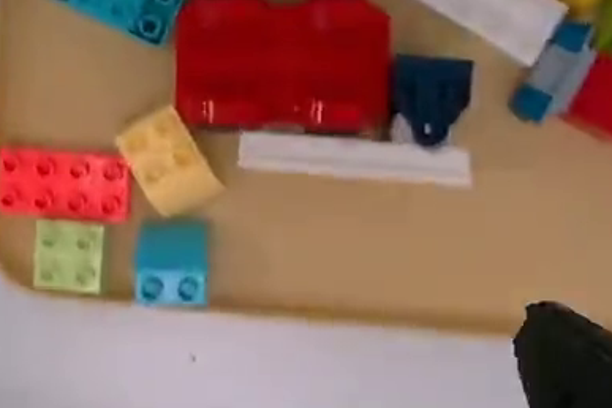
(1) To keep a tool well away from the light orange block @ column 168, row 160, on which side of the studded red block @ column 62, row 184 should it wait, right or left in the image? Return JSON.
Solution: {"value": "left"}
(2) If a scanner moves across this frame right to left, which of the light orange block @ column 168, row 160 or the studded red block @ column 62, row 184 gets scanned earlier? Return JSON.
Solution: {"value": "the light orange block"}
